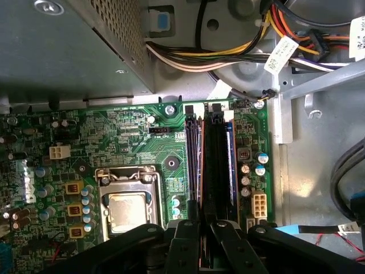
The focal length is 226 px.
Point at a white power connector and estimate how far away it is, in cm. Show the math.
Location: (258, 203)
Edges: (259, 191), (259, 218)
Size in the image = 218 − 191 = 27 px
Physical size ≈ 2.1 cm
Distance from the camera = focal length × physical size / size in the image = 226 × 2.1 / 27 = 17.6 cm
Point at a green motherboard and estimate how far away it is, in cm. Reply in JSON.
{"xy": [114, 131], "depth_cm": 18.6}
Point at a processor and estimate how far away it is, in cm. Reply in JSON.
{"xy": [127, 213], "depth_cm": 18.4}
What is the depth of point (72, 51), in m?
0.085
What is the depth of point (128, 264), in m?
0.092
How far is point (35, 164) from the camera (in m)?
0.188
